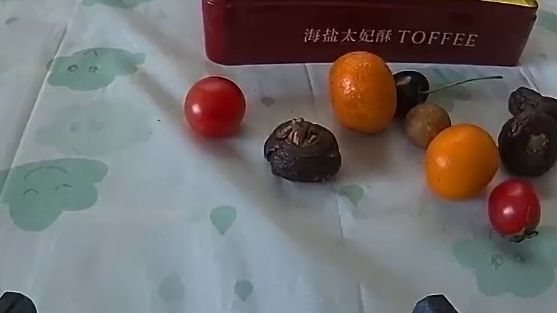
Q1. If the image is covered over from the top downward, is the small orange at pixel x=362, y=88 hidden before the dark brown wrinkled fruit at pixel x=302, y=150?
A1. yes

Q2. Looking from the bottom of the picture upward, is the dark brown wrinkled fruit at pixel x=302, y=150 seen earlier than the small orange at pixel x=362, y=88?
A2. yes

